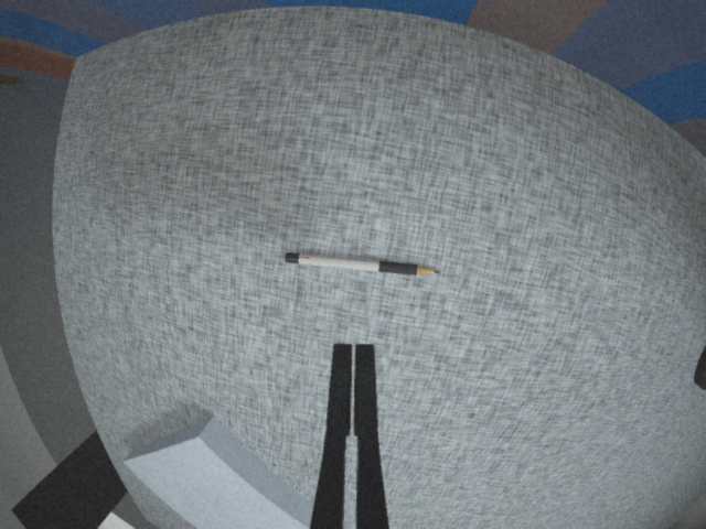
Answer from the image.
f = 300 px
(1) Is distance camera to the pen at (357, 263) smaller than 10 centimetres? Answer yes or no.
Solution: no
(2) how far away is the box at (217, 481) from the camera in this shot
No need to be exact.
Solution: ~24 centimetres
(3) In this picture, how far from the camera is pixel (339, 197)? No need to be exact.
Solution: ~19 centimetres
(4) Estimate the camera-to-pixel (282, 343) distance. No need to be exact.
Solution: ~22 centimetres
